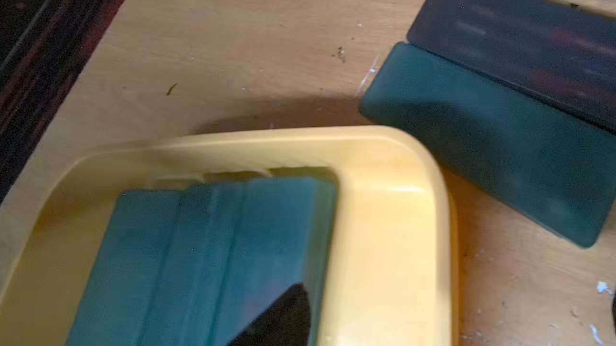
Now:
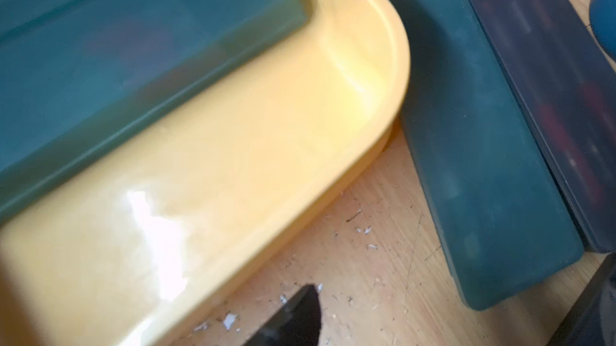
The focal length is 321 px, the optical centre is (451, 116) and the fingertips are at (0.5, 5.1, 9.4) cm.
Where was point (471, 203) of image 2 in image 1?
[534, 179]
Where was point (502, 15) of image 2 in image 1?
[457, 38]
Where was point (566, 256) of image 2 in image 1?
out of view
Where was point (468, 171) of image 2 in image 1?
[516, 160]
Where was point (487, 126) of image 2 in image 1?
[504, 122]
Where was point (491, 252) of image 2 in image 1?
[572, 199]
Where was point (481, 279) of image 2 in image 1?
[578, 223]
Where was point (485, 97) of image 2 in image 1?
[488, 104]
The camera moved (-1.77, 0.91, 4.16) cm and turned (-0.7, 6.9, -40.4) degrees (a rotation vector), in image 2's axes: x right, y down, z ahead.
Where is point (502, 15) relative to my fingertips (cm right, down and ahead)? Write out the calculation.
In image 1: (457, 38)
Lens distortion: small
With the camera's turn undone = (457, 38) rotated by (0.7, -6.9, 40.4) degrees = (472, 44)
Disparity in x = 472 − 502 = -30 px
Pixels from centre = 472 − 451 = 21 px
Depth = (focal length × move right − pixels from centre × move ahead) ÷ disparity = (321 × (-1.77) − 21 × 4.16) ÷ (-30) = (-568.17 − 87.36) ÷ (-30) = -655.53 ÷ (-30) = 21.9 cm
Right of the camera ≈ 3.4 cm
Down from the camera ≈ -6.4 cm
From the fingertips = (right, down, depth) − fingertips = (3.4, -6.4, 21.9) − (0.5, 5.1, 9.4) = (2.9, -11.5, 12.5) cm
Would closing now pinch that exact spot? no
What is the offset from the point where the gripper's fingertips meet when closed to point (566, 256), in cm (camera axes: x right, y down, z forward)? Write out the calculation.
In image 1: out of view, so can't triangulate
Depth ≈ 16.8 cm
Right of the camera ≈ 6.0 cm
Down from the camera ≈ 6.8 cm
From the fingertips = (right, down, depth) − fingertips = (6.0, 6.8, 16.8) − (0.5, 5.1, 9.4) = (5.5, 1.7, 7.4) cm
Would closing now pinch that exact spot? no
